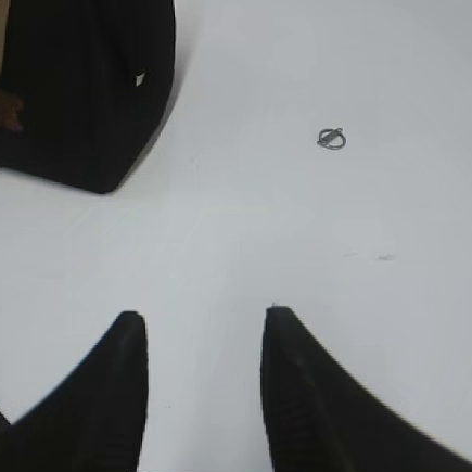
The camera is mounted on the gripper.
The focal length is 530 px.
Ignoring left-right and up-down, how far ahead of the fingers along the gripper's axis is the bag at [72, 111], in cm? Roughly 27.1 centimeters ahead of the tips.
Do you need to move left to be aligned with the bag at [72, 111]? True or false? True
